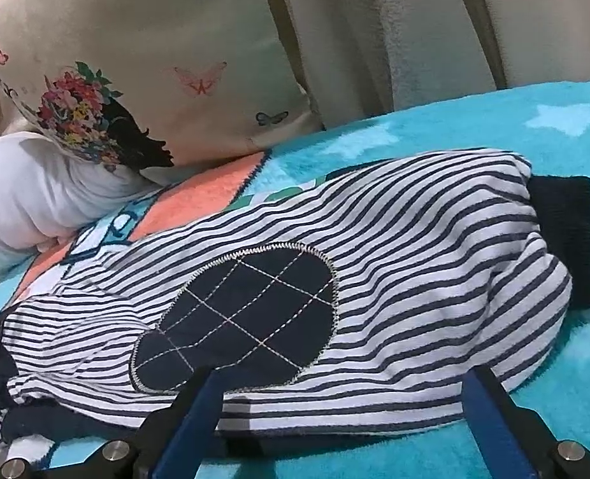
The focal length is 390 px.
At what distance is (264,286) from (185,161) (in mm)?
230

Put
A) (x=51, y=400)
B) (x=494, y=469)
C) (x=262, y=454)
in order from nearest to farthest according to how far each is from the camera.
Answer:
(x=494, y=469) → (x=262, y=454) → (x=51, y=400)

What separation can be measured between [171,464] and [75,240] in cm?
45.0

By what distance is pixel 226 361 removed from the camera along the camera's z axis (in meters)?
0.155

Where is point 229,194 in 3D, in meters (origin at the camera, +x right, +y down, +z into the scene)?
(-0.052, -0.035, 0.305)

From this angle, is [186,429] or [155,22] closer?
[186,429]

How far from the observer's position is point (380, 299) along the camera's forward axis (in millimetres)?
135

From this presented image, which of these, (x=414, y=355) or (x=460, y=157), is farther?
(x=460, y=157)

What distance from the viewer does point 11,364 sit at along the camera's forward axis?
226mm

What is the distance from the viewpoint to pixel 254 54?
289 mm

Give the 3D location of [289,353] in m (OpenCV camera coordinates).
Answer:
(-0.003, 0.043, 0.144)

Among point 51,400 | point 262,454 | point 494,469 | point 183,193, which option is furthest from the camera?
point 183,193

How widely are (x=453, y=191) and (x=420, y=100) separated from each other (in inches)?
8.68

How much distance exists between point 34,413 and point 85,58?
0.867 ft

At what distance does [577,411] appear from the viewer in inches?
3.24

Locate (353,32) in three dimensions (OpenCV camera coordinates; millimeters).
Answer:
(46, -181, 304)

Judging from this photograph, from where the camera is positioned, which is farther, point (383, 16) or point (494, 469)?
point (383, 16)

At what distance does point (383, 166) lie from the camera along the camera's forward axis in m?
0.166

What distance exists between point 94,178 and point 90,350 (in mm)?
272

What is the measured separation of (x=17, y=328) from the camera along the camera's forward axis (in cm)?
24.9

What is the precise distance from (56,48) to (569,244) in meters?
0.373

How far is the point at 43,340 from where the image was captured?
236 millimetres

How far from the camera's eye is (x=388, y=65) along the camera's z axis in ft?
1.053
